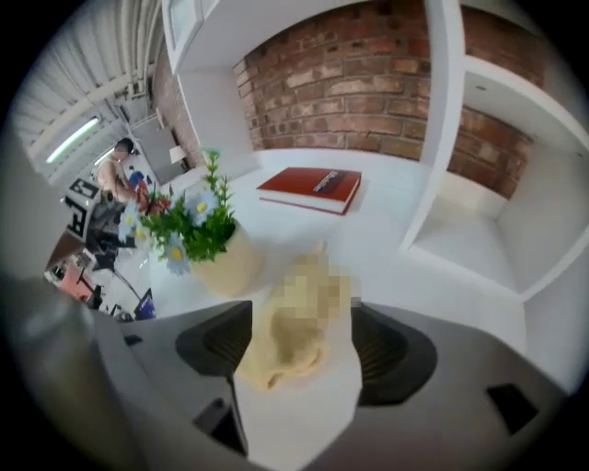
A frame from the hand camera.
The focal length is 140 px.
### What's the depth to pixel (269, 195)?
36.9 centimeters.

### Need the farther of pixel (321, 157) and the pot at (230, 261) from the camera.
Pixel (321, 157).

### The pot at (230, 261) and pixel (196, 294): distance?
11.7 centimeters.

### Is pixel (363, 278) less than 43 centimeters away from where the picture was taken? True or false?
True.

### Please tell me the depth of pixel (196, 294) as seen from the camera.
20.2 centimeters.

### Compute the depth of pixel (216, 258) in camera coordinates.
16.0 centimeters.

